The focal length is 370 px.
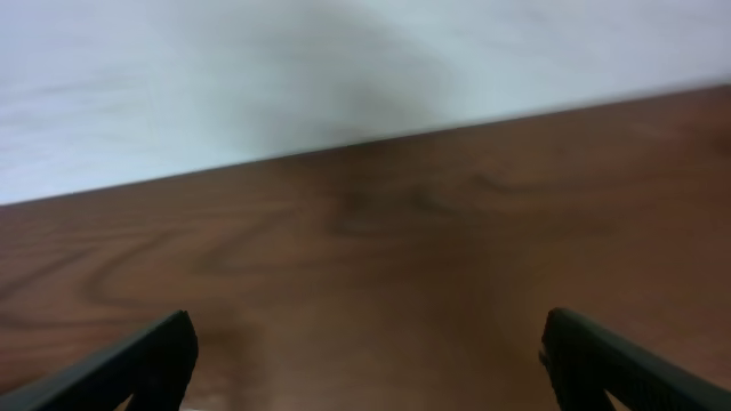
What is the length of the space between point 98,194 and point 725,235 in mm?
686

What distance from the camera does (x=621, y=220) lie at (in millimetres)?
410

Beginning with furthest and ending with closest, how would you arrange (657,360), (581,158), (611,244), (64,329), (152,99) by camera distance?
1. (581,158)
2. (611,244)
3. (64,329)
4. (152,99)
5. (657,360)

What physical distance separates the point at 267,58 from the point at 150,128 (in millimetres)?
128

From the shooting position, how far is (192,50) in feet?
0.858

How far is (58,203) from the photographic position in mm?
383

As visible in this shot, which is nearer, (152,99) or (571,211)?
(152,99)

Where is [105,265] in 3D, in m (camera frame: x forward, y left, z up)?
(0.362, 0.253, -0.061)

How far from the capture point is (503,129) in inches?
17.81

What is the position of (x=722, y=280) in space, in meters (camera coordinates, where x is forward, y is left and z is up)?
(0.389, -0.381, -0.081)

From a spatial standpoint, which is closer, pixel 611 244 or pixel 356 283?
pixel 356 283

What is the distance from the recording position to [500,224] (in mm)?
401

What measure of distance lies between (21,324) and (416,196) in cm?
39.8

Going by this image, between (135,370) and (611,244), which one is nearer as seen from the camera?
(135,370)

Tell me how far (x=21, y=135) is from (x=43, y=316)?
16.9cm

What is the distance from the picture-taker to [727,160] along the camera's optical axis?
1.477 ft

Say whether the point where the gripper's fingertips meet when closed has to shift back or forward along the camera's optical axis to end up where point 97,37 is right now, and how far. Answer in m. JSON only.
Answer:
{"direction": "forward", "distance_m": 0.139}

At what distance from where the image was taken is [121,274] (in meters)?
0.360

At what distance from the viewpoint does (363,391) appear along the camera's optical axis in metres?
0.331

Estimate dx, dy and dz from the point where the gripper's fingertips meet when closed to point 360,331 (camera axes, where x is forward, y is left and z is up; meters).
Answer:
(0.256, 0.001, -0.086)

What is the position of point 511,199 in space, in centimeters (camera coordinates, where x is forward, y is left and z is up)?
(41.4, -16.7, 0.5)

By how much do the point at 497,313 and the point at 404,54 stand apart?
0.850 ft

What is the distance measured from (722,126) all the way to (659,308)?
279mm

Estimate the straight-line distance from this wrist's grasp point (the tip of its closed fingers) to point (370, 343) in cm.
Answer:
27.0

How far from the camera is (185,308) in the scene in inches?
13.80

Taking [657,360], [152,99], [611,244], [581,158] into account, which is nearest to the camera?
[657,360]

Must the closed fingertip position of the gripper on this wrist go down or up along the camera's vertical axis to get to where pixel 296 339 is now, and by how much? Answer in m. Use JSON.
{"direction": "down", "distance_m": 0.092}
